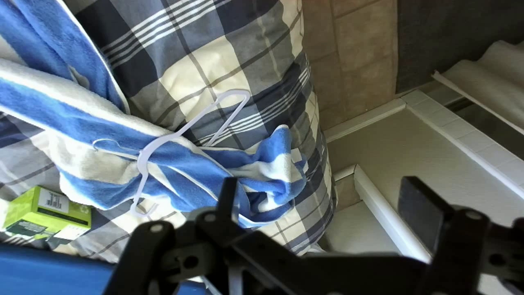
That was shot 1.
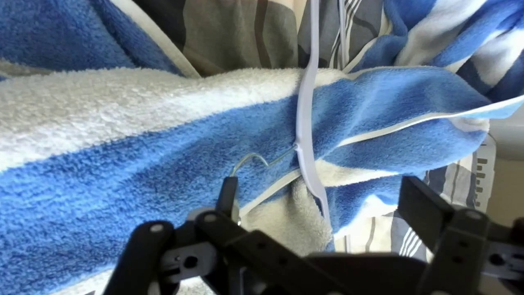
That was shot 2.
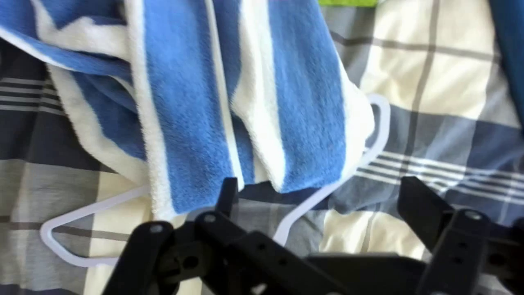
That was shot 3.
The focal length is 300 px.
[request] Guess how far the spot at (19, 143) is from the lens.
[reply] 35.7 centimetres
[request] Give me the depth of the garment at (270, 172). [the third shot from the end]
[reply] 72.6 centimetres
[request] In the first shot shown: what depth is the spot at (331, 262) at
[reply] 9.4 centimetres
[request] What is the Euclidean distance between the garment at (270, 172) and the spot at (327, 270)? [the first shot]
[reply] 64.2 centimetres
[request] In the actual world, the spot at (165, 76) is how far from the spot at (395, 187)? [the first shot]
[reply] 114.0 centimetres
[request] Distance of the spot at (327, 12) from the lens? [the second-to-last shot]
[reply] 31.1 centimetres
